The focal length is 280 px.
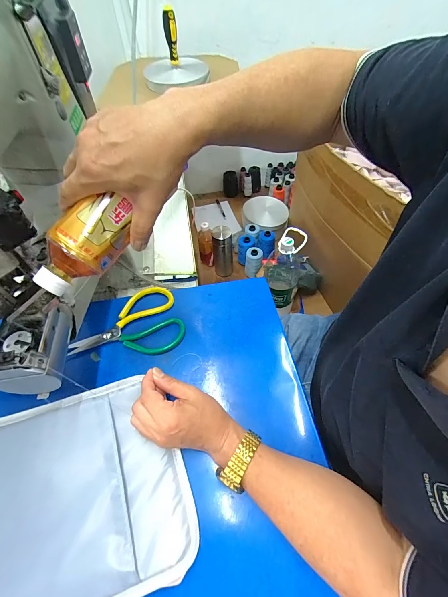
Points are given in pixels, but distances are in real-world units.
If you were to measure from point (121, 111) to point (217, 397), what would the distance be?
0.367 meters

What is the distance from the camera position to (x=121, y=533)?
0.306 meters

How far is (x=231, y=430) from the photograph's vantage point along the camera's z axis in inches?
13.69

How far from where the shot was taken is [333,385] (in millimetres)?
366

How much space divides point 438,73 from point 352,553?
42.4cm

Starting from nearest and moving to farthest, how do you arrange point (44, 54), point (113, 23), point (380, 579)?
1. point (380, 579)
2. point (44, 54)
3. point (113, 23)

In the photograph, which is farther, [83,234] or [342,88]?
[342,88]

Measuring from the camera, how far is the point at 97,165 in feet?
0.780

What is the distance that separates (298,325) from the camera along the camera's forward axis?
61.4 centimetres

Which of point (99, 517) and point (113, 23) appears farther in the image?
point (113, 23)

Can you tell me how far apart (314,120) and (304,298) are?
0.773 m

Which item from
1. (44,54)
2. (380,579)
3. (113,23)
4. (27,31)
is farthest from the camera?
(113,23)

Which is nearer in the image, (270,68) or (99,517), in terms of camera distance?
(270,68)

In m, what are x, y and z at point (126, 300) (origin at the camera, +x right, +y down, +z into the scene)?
(-0.178, 0.003, 0.509)

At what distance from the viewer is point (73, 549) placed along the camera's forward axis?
0.308 meters

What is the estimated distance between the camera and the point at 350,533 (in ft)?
0.892

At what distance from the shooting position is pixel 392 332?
261 mm

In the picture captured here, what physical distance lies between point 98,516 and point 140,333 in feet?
0.792

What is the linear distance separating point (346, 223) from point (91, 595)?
82.6 cm

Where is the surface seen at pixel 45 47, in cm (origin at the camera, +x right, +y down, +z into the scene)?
(-21.1, -29.5, 32.6)

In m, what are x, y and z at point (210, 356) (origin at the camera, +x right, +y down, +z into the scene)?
(-0.022, 0.095, 0.453)

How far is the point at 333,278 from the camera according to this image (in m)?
0.906

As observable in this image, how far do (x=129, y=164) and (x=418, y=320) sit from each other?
28.2cm
